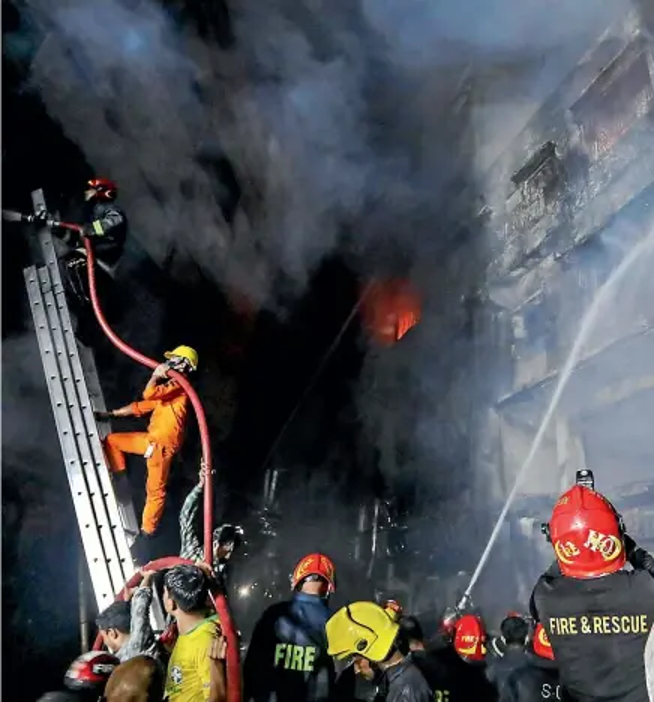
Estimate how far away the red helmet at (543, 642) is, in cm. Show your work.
Opposite edges: (537, 623), (549, 660)
Actual size ≈ 19.6 cm
Apparent size = √((549 - 537)² + (660 - 623)²) = 39 px
Focal length ≈ 670 px
Distance from the camera = focal length × actual size / apparent size = 670 × 19.6 / 39 = 336.7 cm
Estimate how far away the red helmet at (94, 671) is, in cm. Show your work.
Opposite edges: (64, 684), (118, 659)
Actual size ≈ 21.2 cm
Apparent size = √((118 - 64)² + (684 - 659)²) = 60 px
Distance from the camera = focal length × actual size / apparent size = 670 × 21.2 / 60 = 236.7 cm
